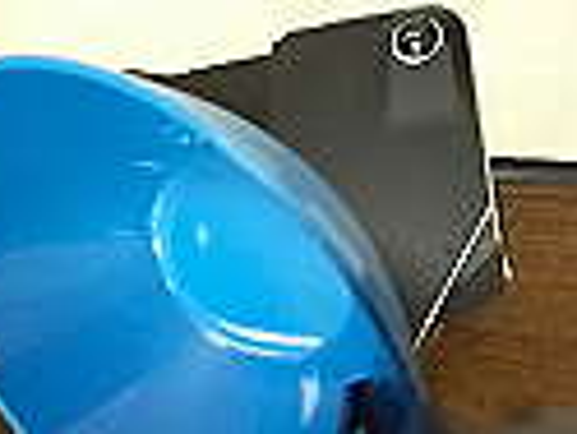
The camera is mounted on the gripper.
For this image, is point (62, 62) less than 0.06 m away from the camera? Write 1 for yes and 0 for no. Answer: 0
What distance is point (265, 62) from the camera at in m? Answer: The scene depth at point (265, 62) is 0.571 m.
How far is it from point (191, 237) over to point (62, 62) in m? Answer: A string stretched from point (191, 237) to point (62, 62) would measure 0.088 m.
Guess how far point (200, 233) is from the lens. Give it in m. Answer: In this image, the depth of point (200, 233) is roughly 0.184 m.
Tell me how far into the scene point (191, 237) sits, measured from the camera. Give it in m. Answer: Seen from the camera, point (191, 237) lies at a depth of 0.187 m.
